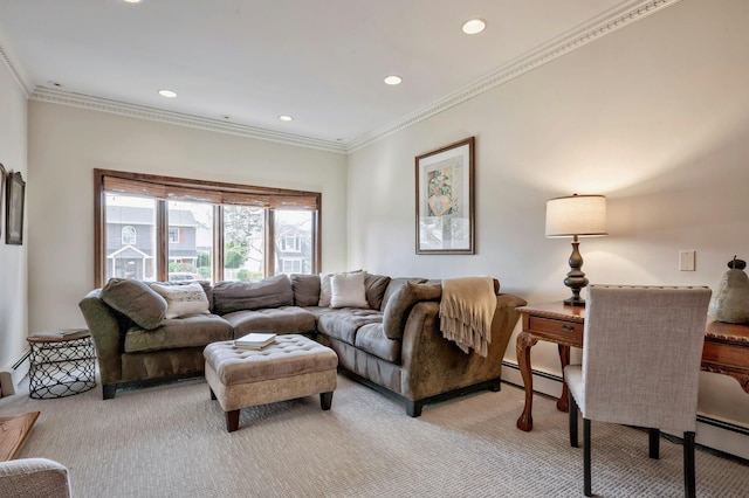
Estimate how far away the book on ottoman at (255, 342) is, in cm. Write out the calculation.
Edge pixels: (234, 341), (274, 341)
Physical span: about 29.2 cm
Span in the image = 274 - 234 = 40 px
Focal length: about 390 px
Depth = focal length * physical span / span in the image = 390 * 29.2 / 40 = 284.7 cm
